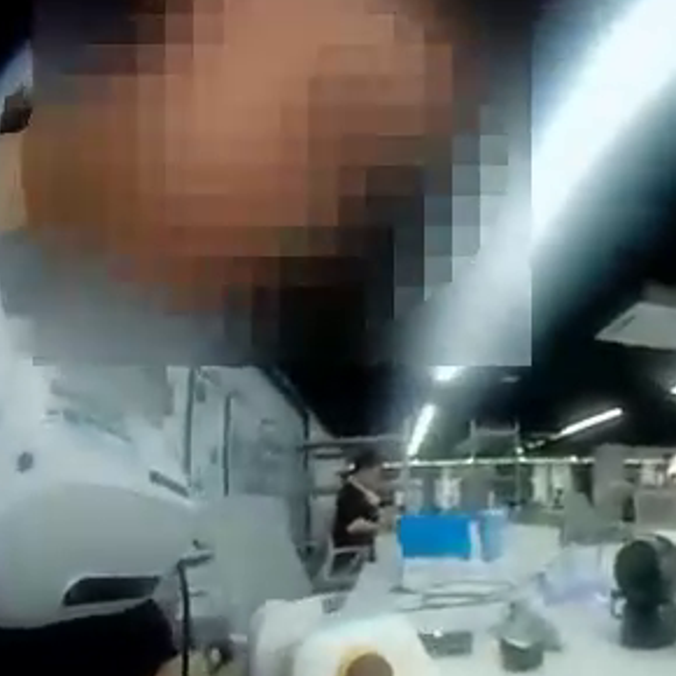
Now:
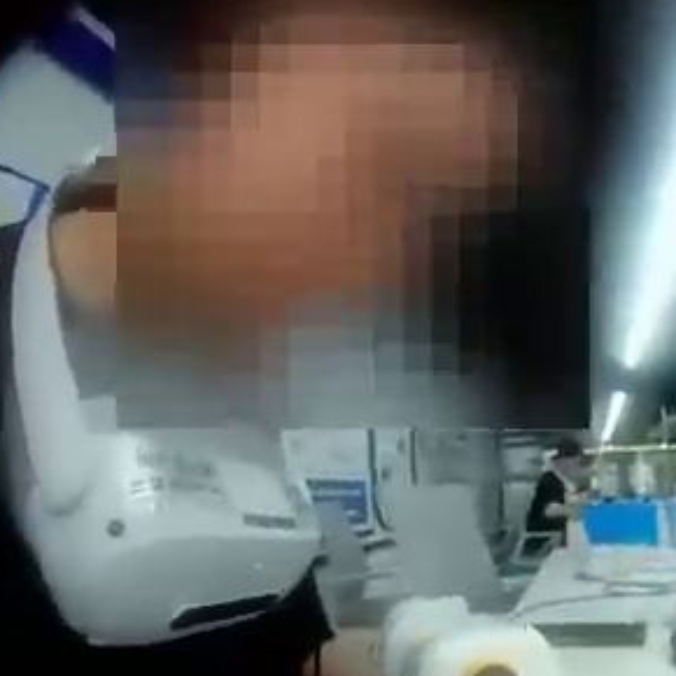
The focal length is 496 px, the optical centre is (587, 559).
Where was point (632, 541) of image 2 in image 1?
[446, 554]
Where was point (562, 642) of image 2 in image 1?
hidden
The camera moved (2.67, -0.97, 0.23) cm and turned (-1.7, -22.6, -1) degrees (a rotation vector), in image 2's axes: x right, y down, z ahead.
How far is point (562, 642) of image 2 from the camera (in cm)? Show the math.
Match in image 1: hidden, so can't triangulate
Estimated depth ≈ 65.1 cm
